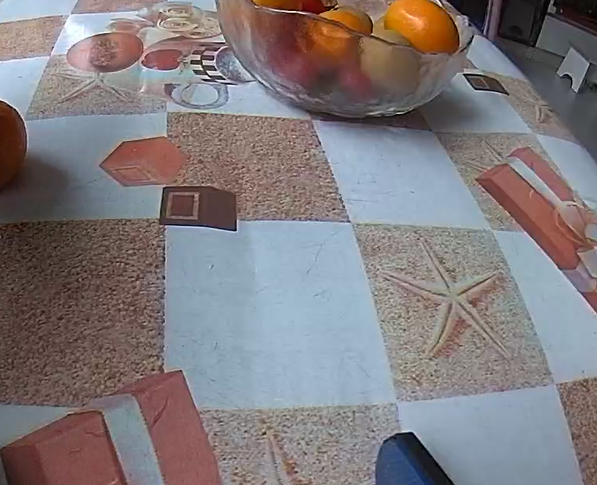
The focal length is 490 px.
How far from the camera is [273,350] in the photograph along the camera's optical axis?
13.0cm

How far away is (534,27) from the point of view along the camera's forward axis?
192.6 centimetres

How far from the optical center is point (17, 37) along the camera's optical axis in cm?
24.0

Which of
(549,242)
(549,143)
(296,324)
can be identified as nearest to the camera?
(296,324)

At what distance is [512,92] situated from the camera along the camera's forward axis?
10.68 inches

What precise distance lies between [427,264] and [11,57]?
0.765 feet

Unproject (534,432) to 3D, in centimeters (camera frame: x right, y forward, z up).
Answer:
(7.5, 12.8, -5.3)

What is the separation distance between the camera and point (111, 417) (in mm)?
107

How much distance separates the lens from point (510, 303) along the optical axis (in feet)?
0.527

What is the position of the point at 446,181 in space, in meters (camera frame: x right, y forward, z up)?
(0.064, 0.200, 0.026)

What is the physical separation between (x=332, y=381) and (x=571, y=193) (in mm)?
164

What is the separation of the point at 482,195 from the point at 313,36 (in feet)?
0.308

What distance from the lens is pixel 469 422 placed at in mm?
127

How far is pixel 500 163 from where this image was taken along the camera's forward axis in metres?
0.218

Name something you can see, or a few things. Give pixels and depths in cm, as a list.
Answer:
- table (260,269): 14.8 cm

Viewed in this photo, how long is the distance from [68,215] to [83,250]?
18 mm

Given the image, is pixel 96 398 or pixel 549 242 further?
pixel 549 242

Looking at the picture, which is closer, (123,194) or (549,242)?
(123,194)
